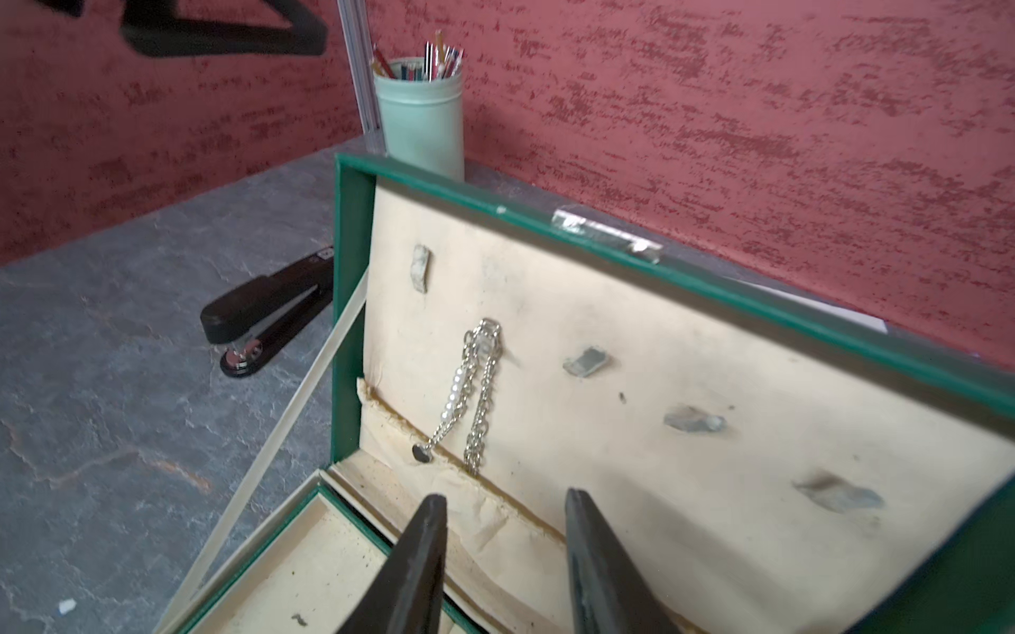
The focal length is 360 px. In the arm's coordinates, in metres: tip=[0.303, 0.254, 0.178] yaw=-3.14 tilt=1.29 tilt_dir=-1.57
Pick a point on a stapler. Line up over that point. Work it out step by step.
Stapler: at (255, 300)
Where the gripper would land: (495, 604)
Offset right in the image ≈ -0.207 m
Offset up in the image ≈ 0.187 m
Image right, in the arm's axes = (cos(yaw), sin(yaw)) = (cos(-3.14), sin(-3.14)) = (-1.000, -0.002)
Image up, in the arm's axes = (-sin(yaw), cos(yaw)) = (0.002, -1.000)
Move = offset right × image right + offset up × image up = -0.207 × (-1.000, -0.002) + 0.187 × (0.002, -1.000) = (0.207, -0.187) m
Goal = tip + move = (0.303, 0.254) + (0.207, -0.187) = (0.510, 0.067) m
Length of the move = √(0.207² + (-0.187)²) = 0.279 m
Lined up before the move (within 0.02 m)? 0.279 ≥ 0.02, so no
